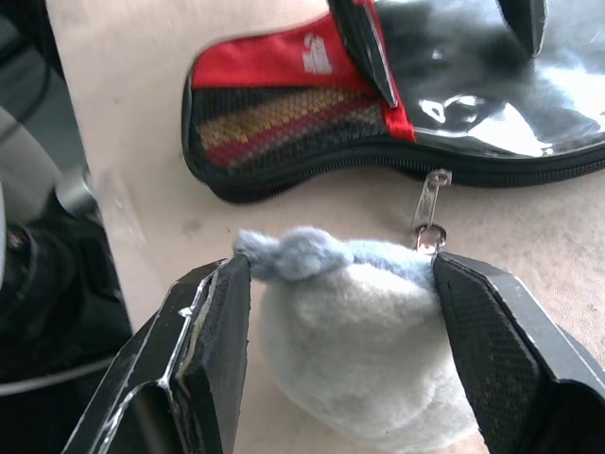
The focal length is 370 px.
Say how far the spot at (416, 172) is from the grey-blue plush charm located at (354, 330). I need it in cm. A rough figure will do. 10
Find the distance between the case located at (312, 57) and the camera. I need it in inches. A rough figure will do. 8
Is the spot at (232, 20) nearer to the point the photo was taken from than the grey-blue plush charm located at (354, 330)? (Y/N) N
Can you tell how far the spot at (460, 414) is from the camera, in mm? 97
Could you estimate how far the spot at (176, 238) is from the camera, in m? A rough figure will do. 0.20
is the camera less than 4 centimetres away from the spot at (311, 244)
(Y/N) N
